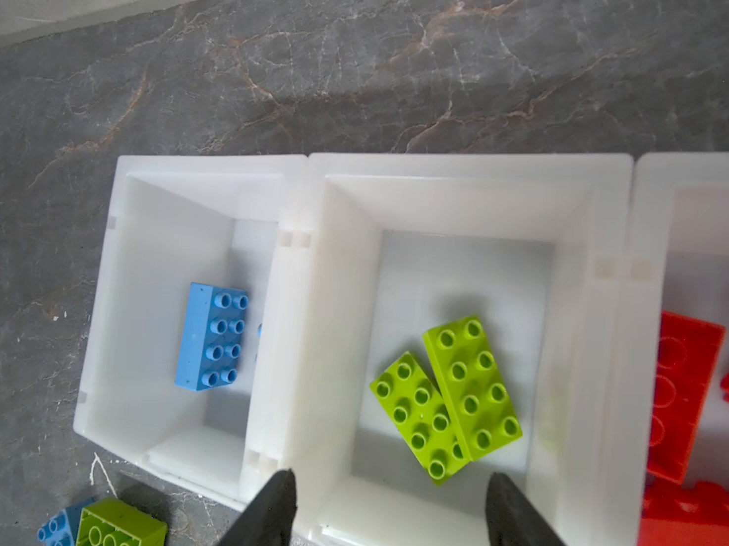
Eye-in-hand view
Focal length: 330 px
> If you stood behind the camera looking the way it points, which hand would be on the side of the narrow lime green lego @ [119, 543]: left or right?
left
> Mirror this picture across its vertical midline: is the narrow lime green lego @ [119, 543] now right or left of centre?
right
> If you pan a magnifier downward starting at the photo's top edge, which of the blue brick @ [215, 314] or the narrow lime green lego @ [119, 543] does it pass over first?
the blue brick
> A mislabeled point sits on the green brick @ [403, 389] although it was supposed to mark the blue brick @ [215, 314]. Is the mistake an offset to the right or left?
right
